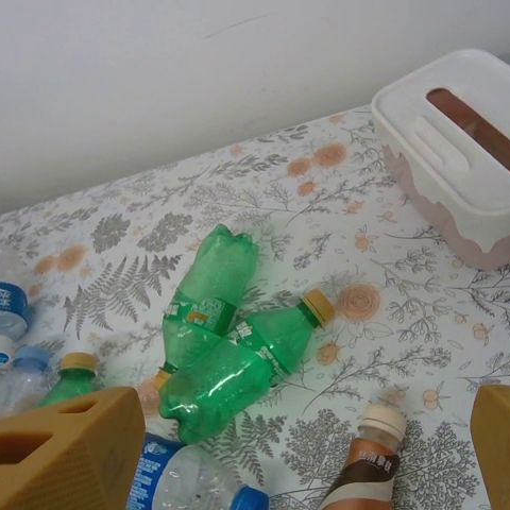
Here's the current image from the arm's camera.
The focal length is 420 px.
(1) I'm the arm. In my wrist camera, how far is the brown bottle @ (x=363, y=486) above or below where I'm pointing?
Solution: Down by 7.1 in.
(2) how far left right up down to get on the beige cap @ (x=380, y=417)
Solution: Right by 2.1 in / down by 6.5 in.
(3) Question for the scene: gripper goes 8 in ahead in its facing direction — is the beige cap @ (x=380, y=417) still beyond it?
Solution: No.
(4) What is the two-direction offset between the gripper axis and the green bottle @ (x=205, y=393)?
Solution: Left by 3.0 in / down by 6.6 in.
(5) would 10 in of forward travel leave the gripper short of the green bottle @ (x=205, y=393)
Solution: No.
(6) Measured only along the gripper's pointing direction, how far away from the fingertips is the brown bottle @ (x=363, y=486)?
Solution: 4.2 in.
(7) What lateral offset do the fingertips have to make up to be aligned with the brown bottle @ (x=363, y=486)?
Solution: Right by 1.5 in.
